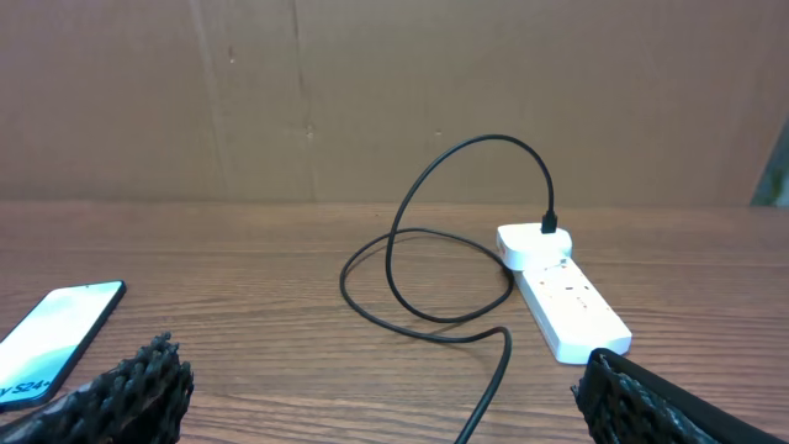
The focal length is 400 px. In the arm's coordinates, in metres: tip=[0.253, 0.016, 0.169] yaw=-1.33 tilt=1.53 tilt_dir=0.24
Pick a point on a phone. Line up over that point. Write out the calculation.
Phone: at (44, 344)
Where the gripper would land: below the picture
Offset right in the picture ~ -0.314 m
Offset up in the picture ~ 0.193 m
Picture right, in the arm's axes = (cos(yaw), sin(yaw)) = (cos(-1.33), sin(-1.33)) = (0.238, -0.971)
Picture up, in the arm's axes = (-sin(yaw), cos(yaw)) = (0.971, 0.238)
Move = offset right * picture right + offset up * picture up = -0.314 * (0.238, -0.971) + 0.193 * (0.971, 0.238) = (0.113, 0.351) m
New position = tip + move = (0.253, 0.016) + (0.113, 0.351) = (0.366, 0.367) m
Length of the move = sqrt(0.113**2 + 0.351**2) = 0.369 m
Lined up already (within 0.02 m)? 0.369 >= 0.02, so no
